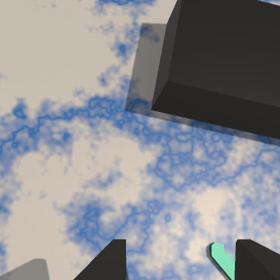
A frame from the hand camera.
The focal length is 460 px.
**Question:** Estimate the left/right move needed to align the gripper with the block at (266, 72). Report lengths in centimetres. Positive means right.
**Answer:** 3.9

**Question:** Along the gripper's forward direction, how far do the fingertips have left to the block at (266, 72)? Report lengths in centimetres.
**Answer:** 6.1

